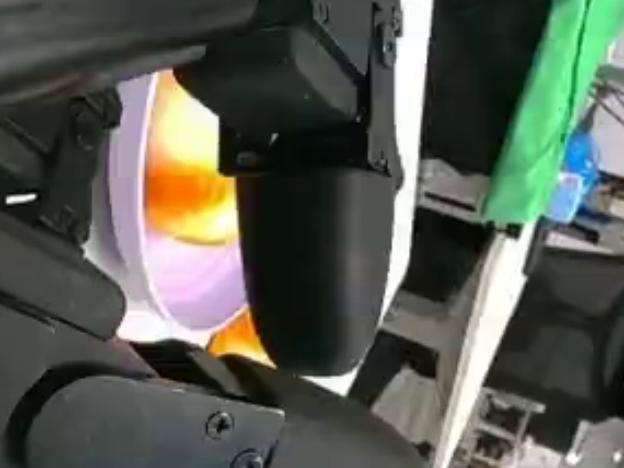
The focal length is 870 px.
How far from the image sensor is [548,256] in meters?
2.207

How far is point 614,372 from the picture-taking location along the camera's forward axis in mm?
2199

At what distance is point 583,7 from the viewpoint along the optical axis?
932 mm

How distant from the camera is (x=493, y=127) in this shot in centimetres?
104.9

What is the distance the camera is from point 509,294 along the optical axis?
1554mm

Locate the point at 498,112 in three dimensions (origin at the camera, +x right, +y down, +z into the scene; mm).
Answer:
(218, -144, 1033)

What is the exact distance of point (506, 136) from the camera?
3.397ft

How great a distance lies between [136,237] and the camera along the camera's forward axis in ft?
0.971

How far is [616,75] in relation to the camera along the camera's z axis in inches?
62.31

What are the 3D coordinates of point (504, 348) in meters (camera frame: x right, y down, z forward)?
(0.510, 0.308, 2.318)

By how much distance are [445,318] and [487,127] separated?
1.320ft

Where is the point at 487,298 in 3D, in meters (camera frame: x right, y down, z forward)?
(0.257, 0.096, 1.290)

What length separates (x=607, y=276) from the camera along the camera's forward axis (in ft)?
7.057
